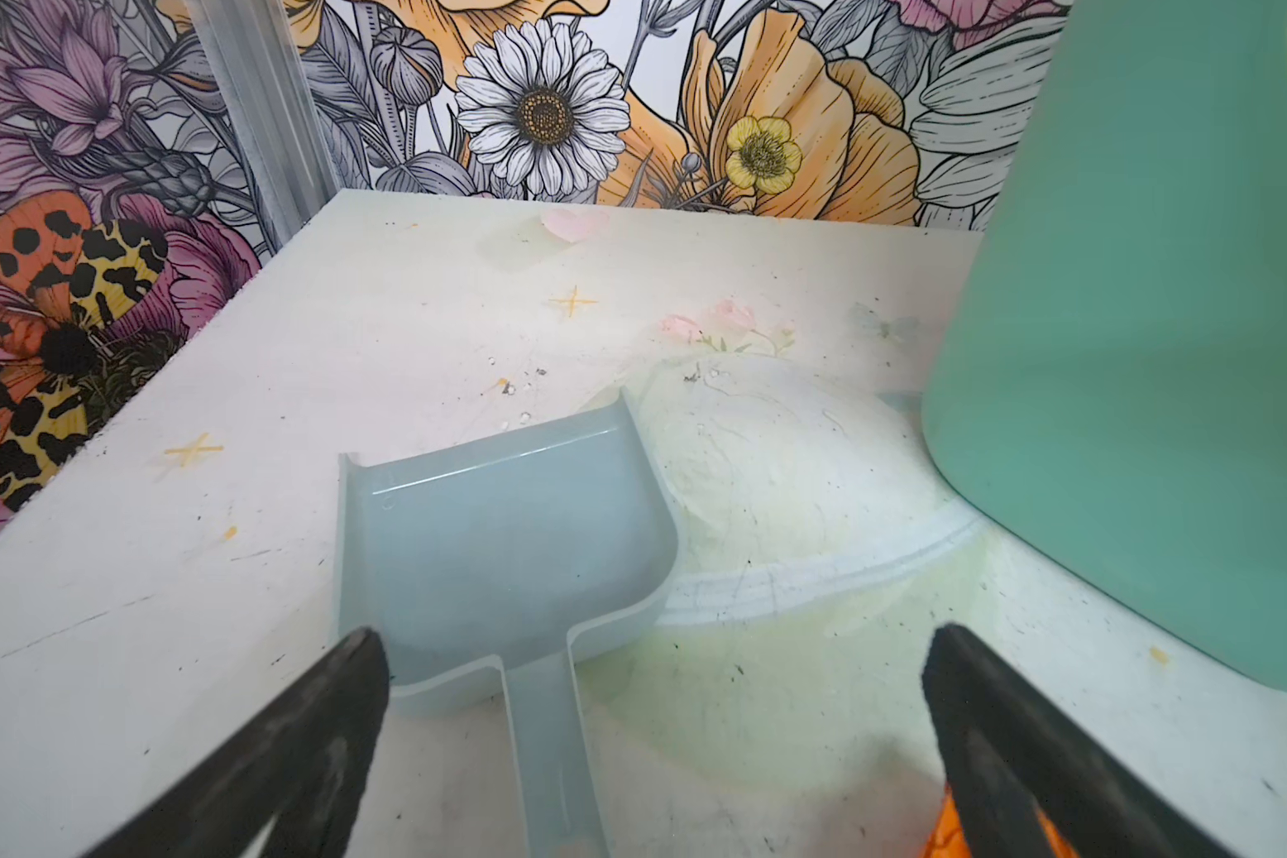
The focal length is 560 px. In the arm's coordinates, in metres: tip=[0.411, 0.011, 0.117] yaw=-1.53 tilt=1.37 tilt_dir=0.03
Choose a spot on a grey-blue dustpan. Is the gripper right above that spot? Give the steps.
Grey-blue dustpan: pixel (501, 539)
Going straight down, the gripper lands at: (640, 850)
Error right in the image ≈ -0.058 m
Error up in the image ≈ 0.093 m
Image right, in the arm's axes = (cos(yaw), sin(yaw)) = (cos(-1.53), sin(-1.53)) = (0.041, -0.999)
Image up, in the arm's axes = (-sin(yaw), cos(yaw)) = (0.999, 0.041)
Move = error right × image right + error up × image up = -0.058 × (0.041, -0.999) + 0.093 × (0.999, 0.041) = (0.091, 0.062) m
New position = tip + move = (0.411, 0.011) + (0.091, 0.062) = (0.502, 0.073) m
Distance to move = √(0.091² + 0.062²) = 0.110 m
Lined up (within 0.02 m)? 0.110 ≥ 0.02, so no
